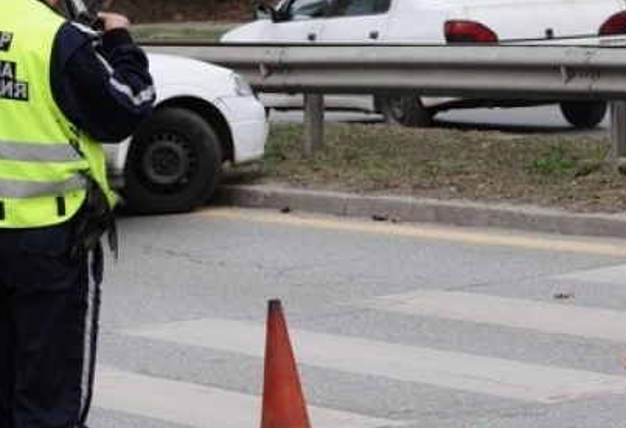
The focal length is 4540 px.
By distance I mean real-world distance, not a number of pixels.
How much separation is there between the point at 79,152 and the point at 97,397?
5.68 m

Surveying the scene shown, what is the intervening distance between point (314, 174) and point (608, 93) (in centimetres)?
282

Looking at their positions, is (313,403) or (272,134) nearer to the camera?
(313,403)

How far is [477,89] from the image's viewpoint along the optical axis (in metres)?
30.6

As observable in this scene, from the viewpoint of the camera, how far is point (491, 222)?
26.5m

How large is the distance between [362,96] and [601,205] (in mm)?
10825

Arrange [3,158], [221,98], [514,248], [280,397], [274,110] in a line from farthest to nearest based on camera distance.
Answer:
1. [274,110]
2. [221,98]
3. [514,248]
4. [280,397]
5. [3,158]

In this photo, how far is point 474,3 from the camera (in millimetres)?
37327

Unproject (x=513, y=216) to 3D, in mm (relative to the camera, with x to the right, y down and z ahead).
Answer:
(1158, 13, 26257)

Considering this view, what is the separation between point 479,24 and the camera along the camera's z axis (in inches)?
1452

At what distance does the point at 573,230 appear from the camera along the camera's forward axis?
83.8 feet

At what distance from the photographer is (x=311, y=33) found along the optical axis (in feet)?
130

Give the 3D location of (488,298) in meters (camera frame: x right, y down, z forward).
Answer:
(0.84, 0.40, 21.63)

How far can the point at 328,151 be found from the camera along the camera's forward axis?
32.7 meters

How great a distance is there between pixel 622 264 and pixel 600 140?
883 centimetres

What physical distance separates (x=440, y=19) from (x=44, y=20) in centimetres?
2530

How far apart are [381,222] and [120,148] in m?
1.94

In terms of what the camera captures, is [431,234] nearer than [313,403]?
No

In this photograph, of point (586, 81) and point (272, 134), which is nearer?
point (586, 81)

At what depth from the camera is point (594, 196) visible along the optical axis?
87.3 ft

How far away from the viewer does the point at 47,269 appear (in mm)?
12148

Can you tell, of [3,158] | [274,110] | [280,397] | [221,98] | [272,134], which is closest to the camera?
[3,158]

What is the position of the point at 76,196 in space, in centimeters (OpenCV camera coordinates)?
(-64, -5, 1226)
